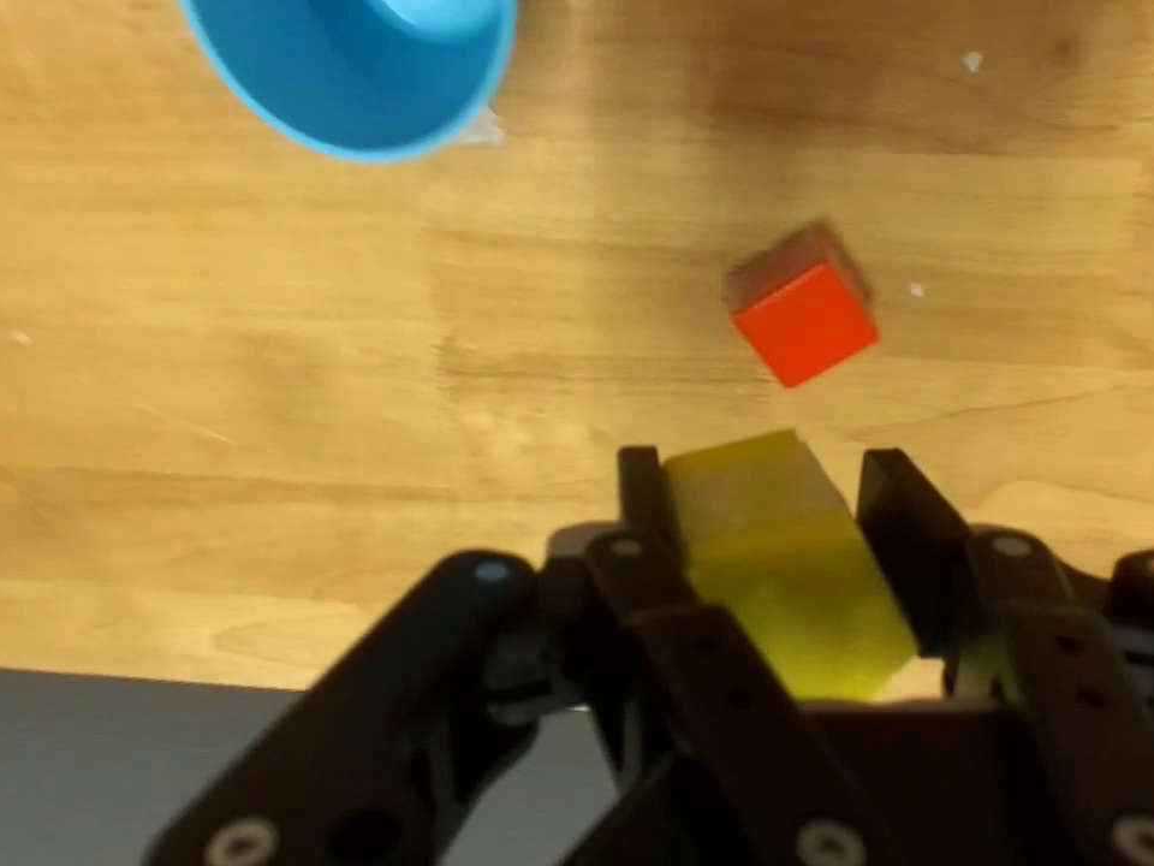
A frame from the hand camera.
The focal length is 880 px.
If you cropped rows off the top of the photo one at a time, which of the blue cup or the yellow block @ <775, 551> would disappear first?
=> the blue cup
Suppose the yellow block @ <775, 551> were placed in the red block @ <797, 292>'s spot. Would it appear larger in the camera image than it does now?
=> no
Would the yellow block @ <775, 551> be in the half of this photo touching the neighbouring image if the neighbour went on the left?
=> no
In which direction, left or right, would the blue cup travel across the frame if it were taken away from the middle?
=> left
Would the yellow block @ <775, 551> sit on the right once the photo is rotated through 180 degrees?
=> no
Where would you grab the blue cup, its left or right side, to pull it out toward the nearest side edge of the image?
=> left
